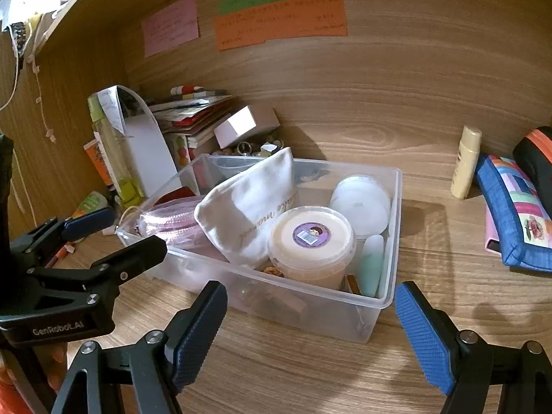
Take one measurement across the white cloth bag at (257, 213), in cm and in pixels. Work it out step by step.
Actual span ≈ 8.8 cm
Edges: (210, 241), (296, 192)
Span in pixels = √((296 - 210)² + (241 - 192)²) = 99 px
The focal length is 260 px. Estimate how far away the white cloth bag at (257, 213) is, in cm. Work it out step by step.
Distance from the camera = focal length × actual span / span in pixels = 260 × 8.8 / 99 = 23.1 cm
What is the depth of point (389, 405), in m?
0.14
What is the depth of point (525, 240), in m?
0.17
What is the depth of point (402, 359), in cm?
17.1
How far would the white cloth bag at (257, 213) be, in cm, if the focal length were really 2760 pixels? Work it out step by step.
Distance from the camera = focal length × actual span / span in pixels = 2760 × 8.8 / 99 = 245.3 cm
